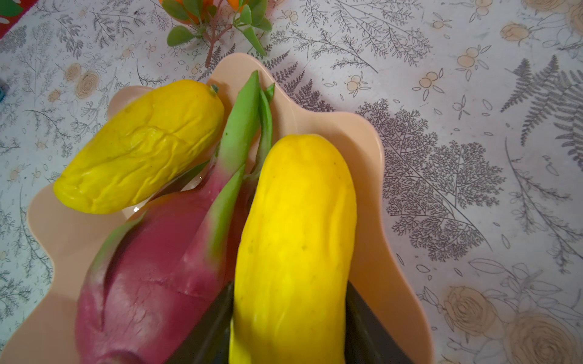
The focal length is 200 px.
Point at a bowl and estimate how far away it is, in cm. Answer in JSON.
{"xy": [69, 233], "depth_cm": 15.6}
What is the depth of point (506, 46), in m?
0.17
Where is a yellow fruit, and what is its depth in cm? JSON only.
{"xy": [150, 140], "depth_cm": 12.3}
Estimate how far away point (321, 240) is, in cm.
7.4
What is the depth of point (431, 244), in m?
0.15
